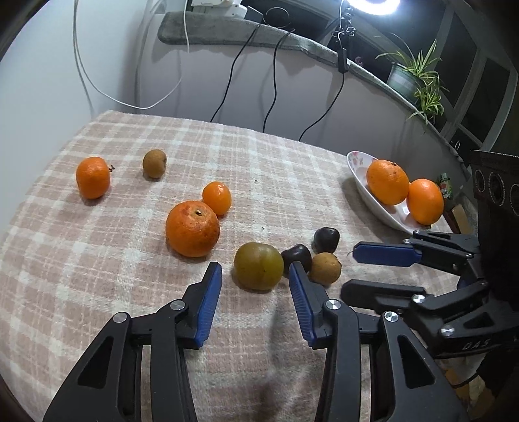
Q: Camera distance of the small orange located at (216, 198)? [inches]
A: 6.2 in
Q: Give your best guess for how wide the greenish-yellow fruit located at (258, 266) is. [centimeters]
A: 3.2 cm
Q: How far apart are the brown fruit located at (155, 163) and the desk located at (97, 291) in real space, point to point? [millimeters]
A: 119 mm
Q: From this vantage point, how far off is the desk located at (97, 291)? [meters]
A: 0.090 m
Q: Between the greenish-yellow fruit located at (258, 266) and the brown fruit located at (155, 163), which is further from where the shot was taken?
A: The brown fruit
